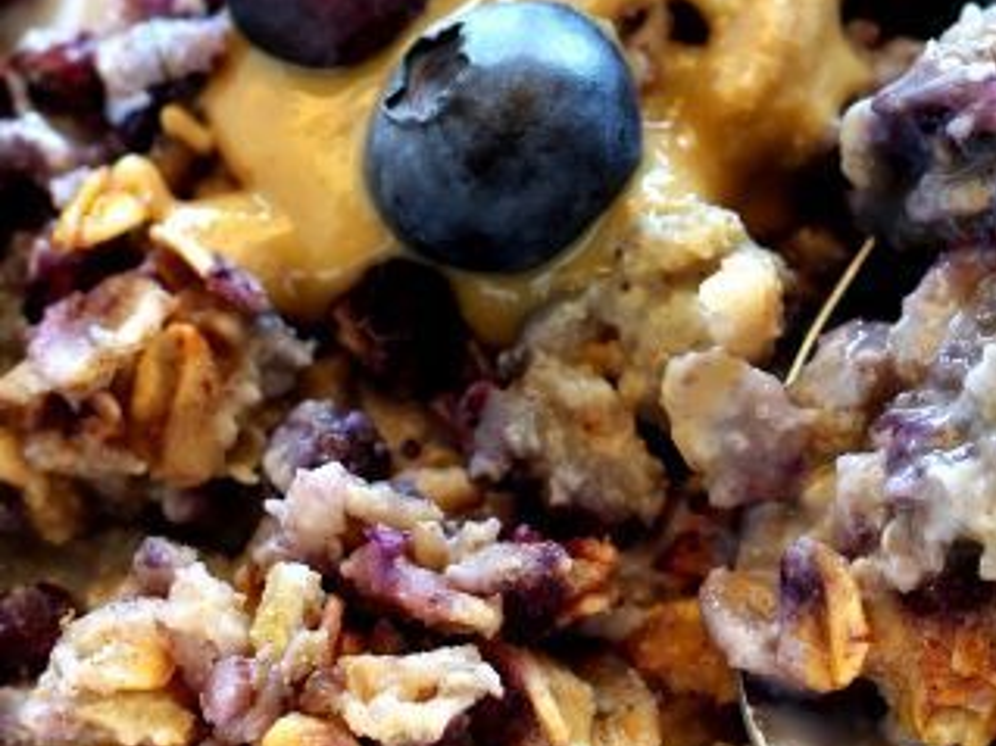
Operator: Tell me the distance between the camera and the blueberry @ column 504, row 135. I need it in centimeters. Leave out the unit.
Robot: 19.6
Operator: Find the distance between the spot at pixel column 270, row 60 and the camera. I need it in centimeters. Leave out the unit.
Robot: 21.0
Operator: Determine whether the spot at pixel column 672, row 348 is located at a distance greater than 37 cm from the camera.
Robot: No.
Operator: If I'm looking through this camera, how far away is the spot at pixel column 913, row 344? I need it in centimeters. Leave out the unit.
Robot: 19.5
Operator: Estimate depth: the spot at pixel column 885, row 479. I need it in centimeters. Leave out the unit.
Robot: 18.9
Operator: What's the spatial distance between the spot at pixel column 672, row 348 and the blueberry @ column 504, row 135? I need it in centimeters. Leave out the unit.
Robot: 1.6
